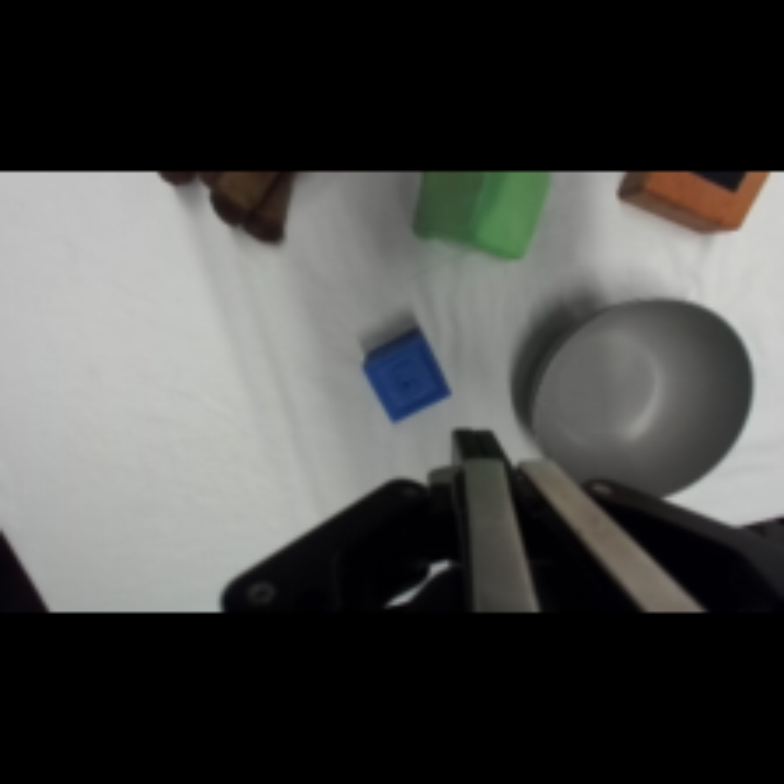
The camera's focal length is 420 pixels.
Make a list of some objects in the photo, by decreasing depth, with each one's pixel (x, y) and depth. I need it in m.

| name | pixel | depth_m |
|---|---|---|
| gray bowl | [649, 397] | 0.402 |
| blue cube | [404, 372] | 0.348 |
| brown wooden object | [267, 222] | 0.339 |
| orange wooden box | [698, 201] | 0.329 |
| green block | [498, 215] | 0.323 |

